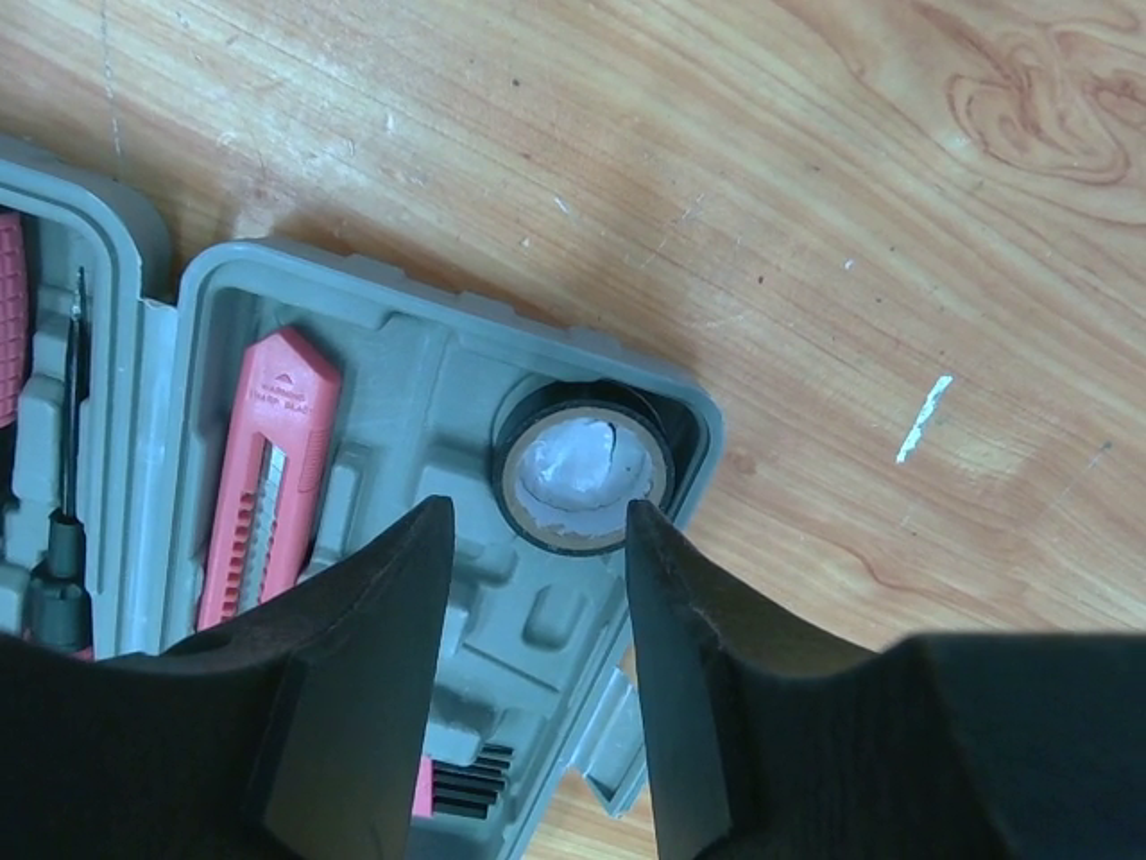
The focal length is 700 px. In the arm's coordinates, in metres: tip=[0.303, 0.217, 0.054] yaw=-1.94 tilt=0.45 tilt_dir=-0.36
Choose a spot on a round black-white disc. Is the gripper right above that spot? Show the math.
Round black-white disc: pixel (584, 470)
Where the gripper would land: (541, 467)
Error right in the image ≈ 0.011 m
Error up in the image ≈ -0.001 m
Image right, in the arm's axes = (cos(yaw), sin(yaw)) = (cos(-1.94), sin(-1.94)) = (-0.361, -0.933)
Image up, in the arm's axes = (-sin(yaw), cos(yaw)) = (0.933, -0.361)
Move = error right × image right + error up × image up = 0.011 × (-0.361, -0.933) + (-0.001) × (0.933, -0.361) = (-0.005, -0.010) m
Target = tip + move = (0.303, 0.217) + (-0.005, -0.010) = (0.298, 0.207) m
Length of the move = √((-0.005)² + (-0.010)²) = 0.011 m
Lined up (within 0.02 m)? 0.011 < 0.02, so yes
